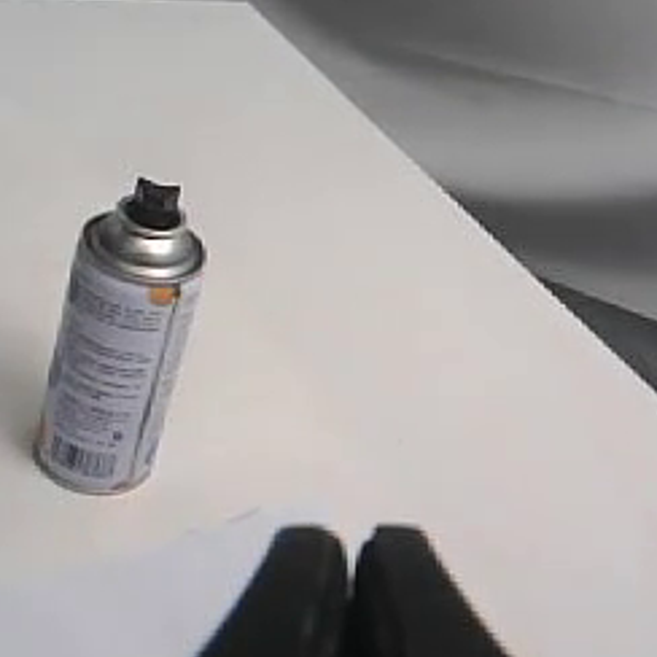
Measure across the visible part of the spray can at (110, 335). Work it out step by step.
Actual size ≈ 5.4 cm
Edge pixels: (62, 325), (180, 350)
Size in pixels = sqrt((180 - 62)^2 + (350 - 325)^2) = 121 px
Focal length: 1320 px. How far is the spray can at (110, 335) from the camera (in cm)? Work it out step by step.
Depth = focal length * actual size / size in pixels = 1320 * 5.4 / 121 = 58.9 cm
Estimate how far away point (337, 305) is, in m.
0.83
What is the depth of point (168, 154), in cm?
92.5
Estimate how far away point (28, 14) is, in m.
1.04
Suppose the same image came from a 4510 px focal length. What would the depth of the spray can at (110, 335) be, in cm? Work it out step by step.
Depth = focal length * actual size / size in pixels = 4510 * 5.4 / 121 = 201.3 cm
